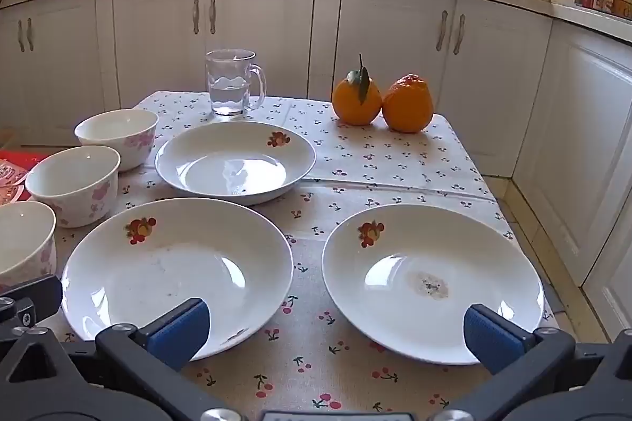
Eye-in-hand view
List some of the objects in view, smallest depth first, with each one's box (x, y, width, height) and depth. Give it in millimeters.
1. white plate: [62, 198, 231, 161], 305 mm
2. white plate: [322, 204, 222, 161], 331 mm
3. white bowl: [25, 145, 96, 83], 371 mm
4. white bowl: [74, 108, 84, 64], 467 mm
5. white plate: [155, 120, 161, 85], 479 mm
6. clear glass mug: [206, 49, 60, 67], 563 mm
7. orange fruit: [332, 57, 50, 69], 585 mm
8. orange fruit: [382, 74, 52, 59], 588 mm

